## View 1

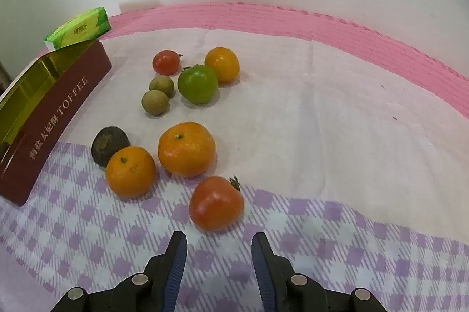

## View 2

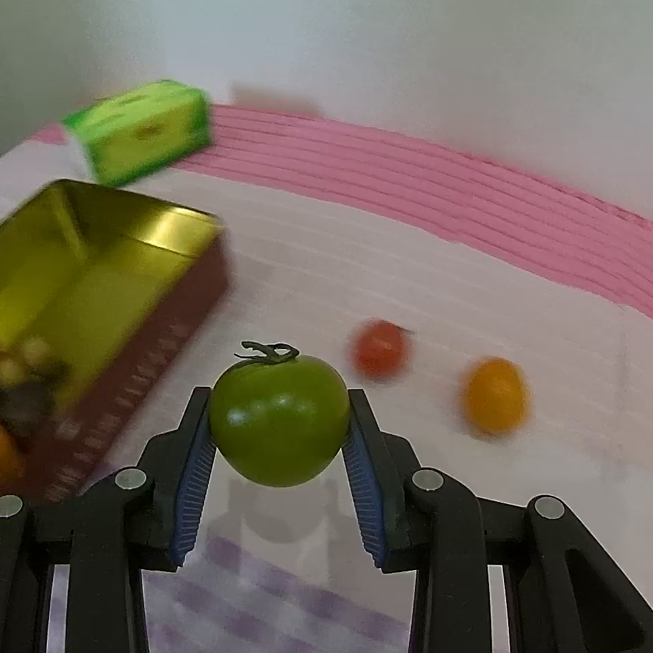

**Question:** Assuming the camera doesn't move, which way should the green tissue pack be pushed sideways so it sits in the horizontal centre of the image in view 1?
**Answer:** right

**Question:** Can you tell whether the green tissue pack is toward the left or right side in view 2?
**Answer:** left

